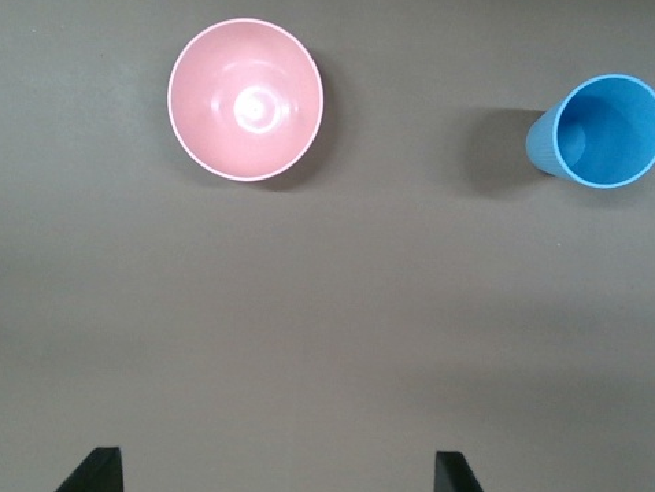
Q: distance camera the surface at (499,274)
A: ~0.512 metres.
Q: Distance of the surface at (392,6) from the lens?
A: ~0.490 metres.
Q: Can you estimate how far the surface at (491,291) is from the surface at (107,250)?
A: ~0.382 metres.
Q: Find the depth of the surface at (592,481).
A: ~0.532 metres.
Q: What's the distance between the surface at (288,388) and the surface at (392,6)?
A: ~0.379 metres.
